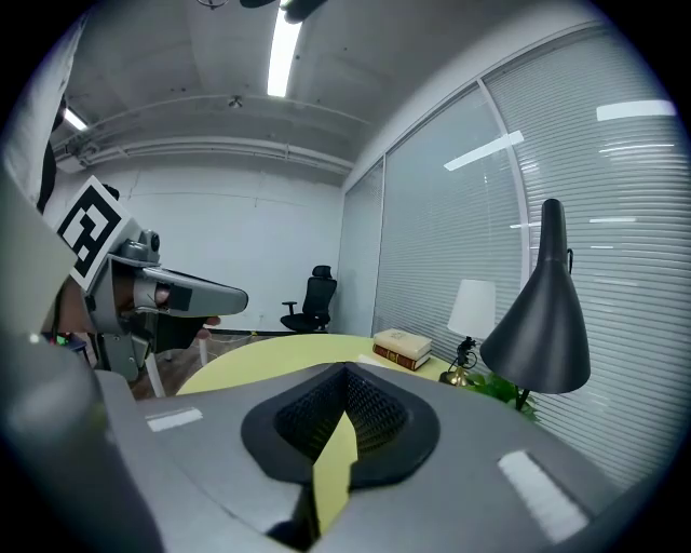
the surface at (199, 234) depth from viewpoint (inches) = 77
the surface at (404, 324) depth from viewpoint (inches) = 45
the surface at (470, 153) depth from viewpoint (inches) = 27
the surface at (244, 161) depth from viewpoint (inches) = 83
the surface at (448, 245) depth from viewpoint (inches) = 34
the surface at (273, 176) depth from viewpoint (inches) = 91
